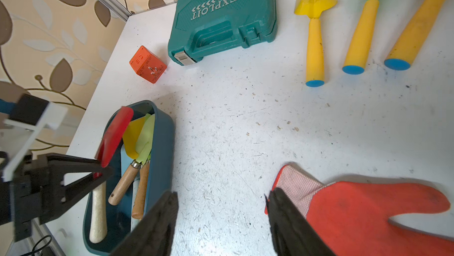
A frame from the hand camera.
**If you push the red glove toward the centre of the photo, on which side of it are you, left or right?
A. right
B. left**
A. right

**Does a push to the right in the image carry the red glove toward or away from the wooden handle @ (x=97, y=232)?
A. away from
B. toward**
A. away from

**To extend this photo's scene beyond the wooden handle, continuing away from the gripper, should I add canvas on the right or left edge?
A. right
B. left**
B. left

